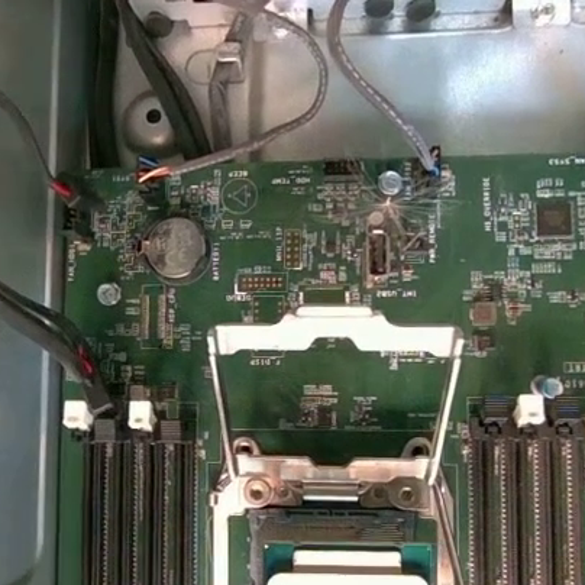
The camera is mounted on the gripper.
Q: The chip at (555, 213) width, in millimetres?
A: 11mm.
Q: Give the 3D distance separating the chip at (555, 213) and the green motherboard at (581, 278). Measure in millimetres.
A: 22mm.
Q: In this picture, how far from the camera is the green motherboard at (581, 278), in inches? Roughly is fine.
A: 7in.
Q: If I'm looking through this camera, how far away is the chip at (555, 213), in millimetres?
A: 179mm.
